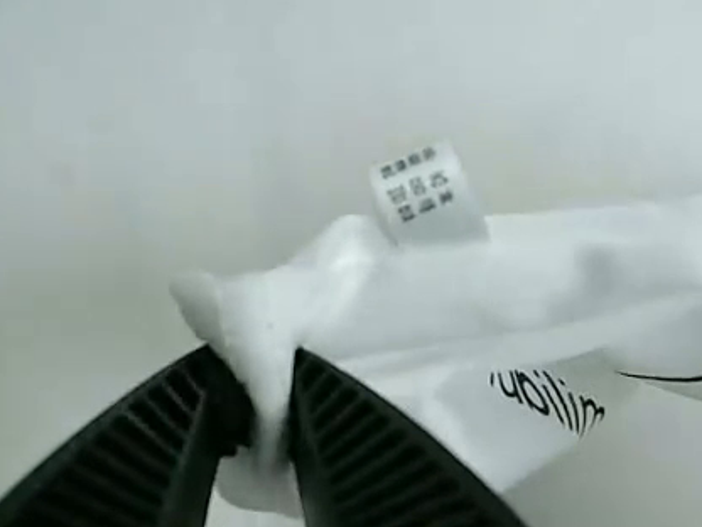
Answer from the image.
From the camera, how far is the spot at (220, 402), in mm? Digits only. 120
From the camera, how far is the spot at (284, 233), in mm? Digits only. 381
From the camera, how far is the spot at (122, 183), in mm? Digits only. 404
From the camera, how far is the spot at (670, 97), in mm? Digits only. 369
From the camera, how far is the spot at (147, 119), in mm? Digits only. 412
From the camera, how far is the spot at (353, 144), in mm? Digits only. 388
